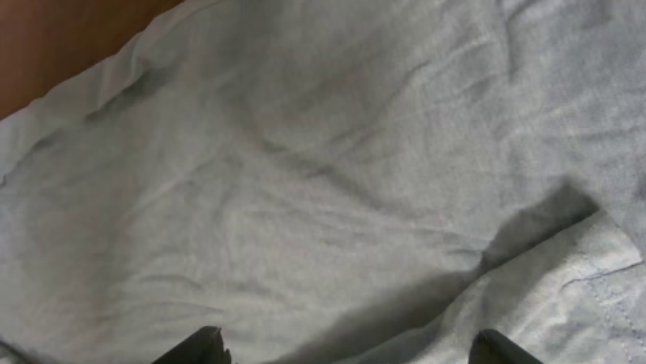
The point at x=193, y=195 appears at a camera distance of 9.9 in.
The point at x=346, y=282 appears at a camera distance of 8.3 in.
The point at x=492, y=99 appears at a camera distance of 6.5 in.
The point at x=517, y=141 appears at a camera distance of 6.4 in.
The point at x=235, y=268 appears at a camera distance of 9.7 in.
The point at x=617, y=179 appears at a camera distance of 5.8 in.
